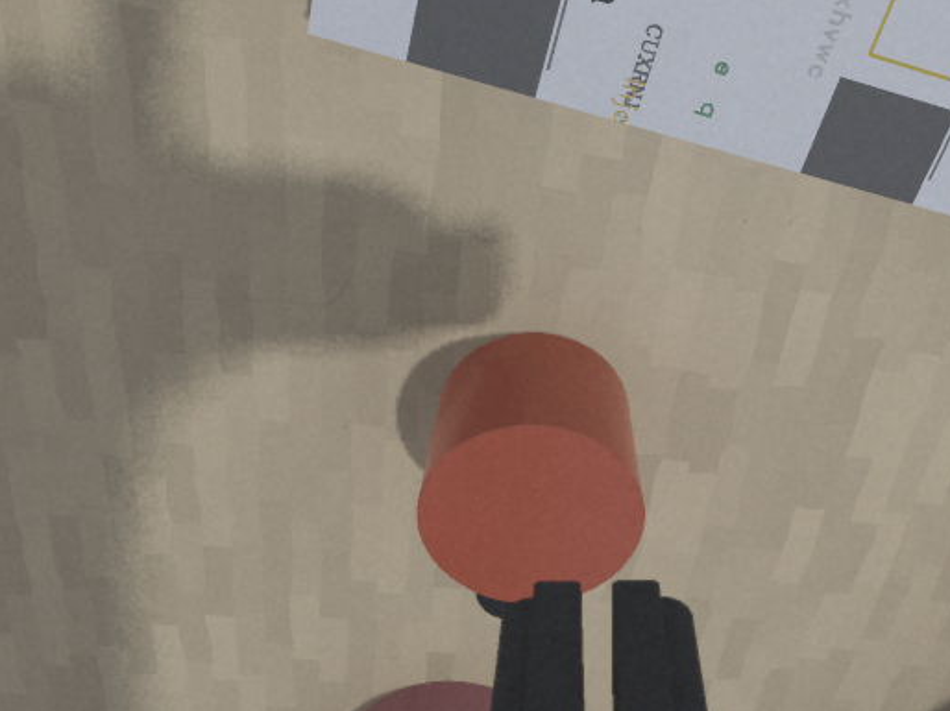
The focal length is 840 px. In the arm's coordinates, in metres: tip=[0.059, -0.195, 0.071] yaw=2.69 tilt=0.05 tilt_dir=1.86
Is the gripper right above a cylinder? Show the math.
Cylinder: pixel (531, 469)
Going straight down, the gripper lands at: (574, 276)
Error right in the image ≈ -0.011 m
Error up in the image ≈ -0.026 m
Image right, in the arm's axes = (cos(yaw), sin(yaw)) = (cos(2.69), sin(2.69)) = (-0.900, 0.436)
Image up, in the arm's axes = (-sin(yaw), cos(yaw)) = (-0.436, -0.900)
Move = error right · image right + error up · image up = -0.011 · (-0.900, 0.436) + (-0.026) · (-0.436, -0.900) = (0.021, 0.019) m
New position = tip + move = (0.059, -0.195) + (0.021, 0.019) = (0.080, -0.176) m
Distance to move = √(0.021² + 0.019²) = 0.028 m
Lined up (within 0.02 m)? 0.028 ≥ 0.02, so no
